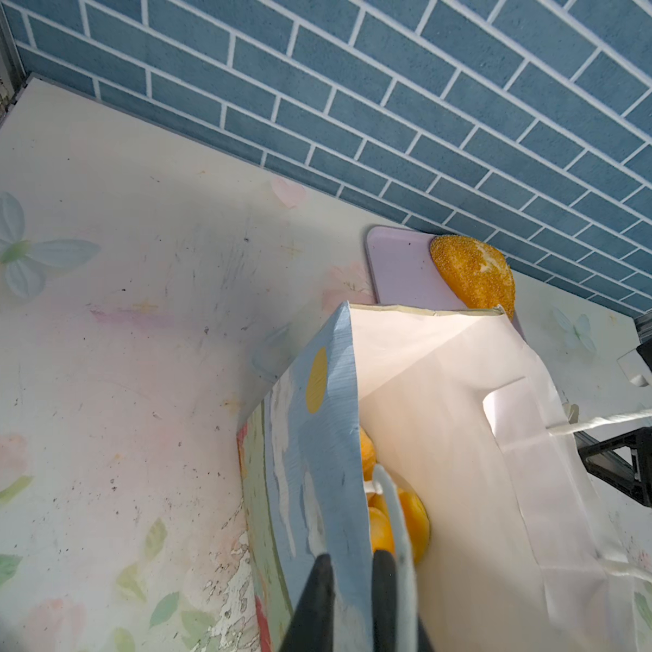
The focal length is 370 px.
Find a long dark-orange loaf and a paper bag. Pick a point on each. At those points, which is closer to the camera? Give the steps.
Long dark-orange loaf: pixel (471, 265), depth ≈ 55.3 cm
Paper bag: pixel (443, 383), depth ≈ 24.6 cm
Compare the depths: 24.6 < 55.3
Answer: paper bag
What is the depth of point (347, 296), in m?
0.506
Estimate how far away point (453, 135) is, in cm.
49.1
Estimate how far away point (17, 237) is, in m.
0.365
